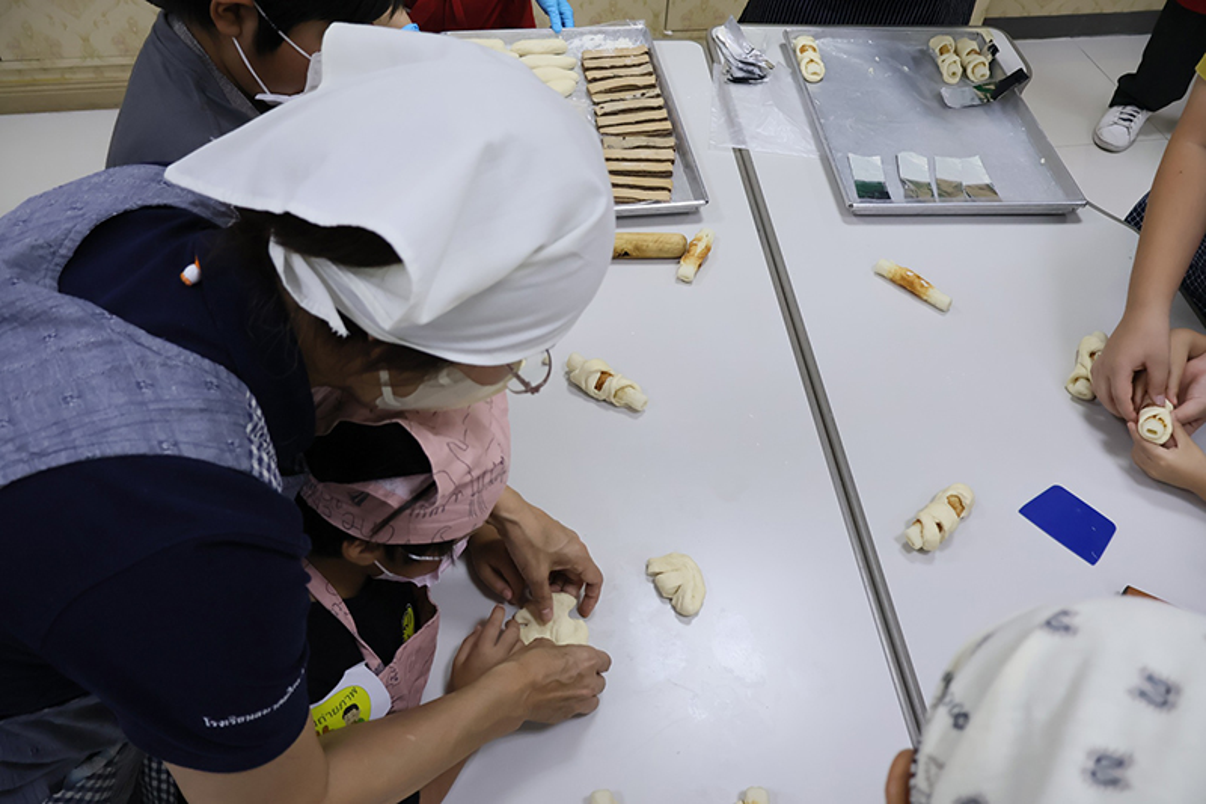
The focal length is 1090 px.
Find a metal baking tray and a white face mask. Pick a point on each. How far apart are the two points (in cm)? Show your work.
Metal baking tray: at (921, 124), depth: about 182.3 cm
White face mask: at (439, 392), depth: about 96.0 cm
Gap in the image plane: about 81.4 cm
Depth gap = 182.3 - 96.0 = 86.3 cm
Distance = sqrt(gap in the image plane^2 + depth gap^2) = sqrt(81.4^2 + 86.3^2) = 118.6 cm
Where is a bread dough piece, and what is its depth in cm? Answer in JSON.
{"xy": [605, 382], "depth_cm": 138.3}
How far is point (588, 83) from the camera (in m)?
1.83
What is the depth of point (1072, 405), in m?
1.42
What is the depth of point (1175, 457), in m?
1.31
